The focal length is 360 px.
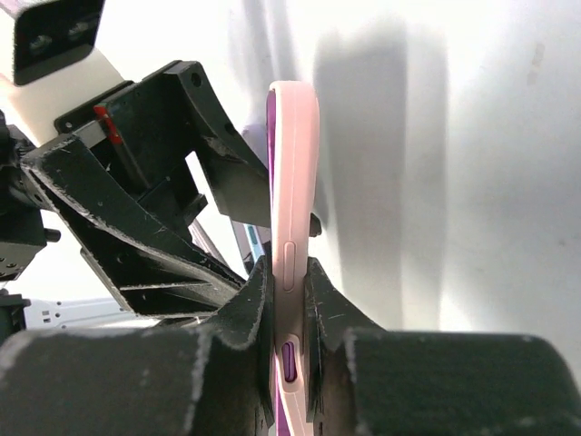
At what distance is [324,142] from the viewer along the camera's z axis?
0.19 meters

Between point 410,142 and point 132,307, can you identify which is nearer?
point 410,142

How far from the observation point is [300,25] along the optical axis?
172 millimetres

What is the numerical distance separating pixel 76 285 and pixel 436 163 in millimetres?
988

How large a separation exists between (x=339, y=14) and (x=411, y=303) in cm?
12.7

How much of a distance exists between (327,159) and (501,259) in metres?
0.10

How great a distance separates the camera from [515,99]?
0.297ft

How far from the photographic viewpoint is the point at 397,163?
0.457 ft

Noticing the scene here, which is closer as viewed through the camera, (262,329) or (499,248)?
(262,329)

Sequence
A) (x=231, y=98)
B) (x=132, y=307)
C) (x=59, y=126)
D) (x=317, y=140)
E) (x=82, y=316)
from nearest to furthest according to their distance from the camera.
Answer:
(x=317, y=140) → (x=59, y=126) → (x=132, y=307) → (x=231, y=98) → (x=82, y=316)

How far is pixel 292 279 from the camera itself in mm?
115

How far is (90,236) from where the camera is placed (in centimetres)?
15.8

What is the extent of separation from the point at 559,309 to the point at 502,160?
0.144ft

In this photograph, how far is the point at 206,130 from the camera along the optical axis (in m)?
0.20

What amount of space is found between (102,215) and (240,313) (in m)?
0.09

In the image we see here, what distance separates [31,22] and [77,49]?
32 mm

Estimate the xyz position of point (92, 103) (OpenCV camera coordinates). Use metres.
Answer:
(-0.097, -0.056, 0.169)

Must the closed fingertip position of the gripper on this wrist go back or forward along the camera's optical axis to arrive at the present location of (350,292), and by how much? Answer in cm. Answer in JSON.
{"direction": "forward", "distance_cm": 6.1}

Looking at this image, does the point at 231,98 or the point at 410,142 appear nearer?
the point at 410,142

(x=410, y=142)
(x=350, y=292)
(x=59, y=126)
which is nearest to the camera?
(x=410, y=142)

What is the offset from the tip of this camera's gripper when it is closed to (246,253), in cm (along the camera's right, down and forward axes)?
(-5.6, 2.3, 27.5)

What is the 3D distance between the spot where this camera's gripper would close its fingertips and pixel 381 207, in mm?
46

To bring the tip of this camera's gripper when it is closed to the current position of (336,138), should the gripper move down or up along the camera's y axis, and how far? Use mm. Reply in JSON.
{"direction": "up", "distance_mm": 57}

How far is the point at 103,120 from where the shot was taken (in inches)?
6.63

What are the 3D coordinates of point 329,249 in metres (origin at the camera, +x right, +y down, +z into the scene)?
(0.021, 0.018, 0.219)

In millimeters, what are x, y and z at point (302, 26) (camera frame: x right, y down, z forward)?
(4, -94, 172)

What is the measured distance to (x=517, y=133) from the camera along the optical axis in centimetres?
9.3
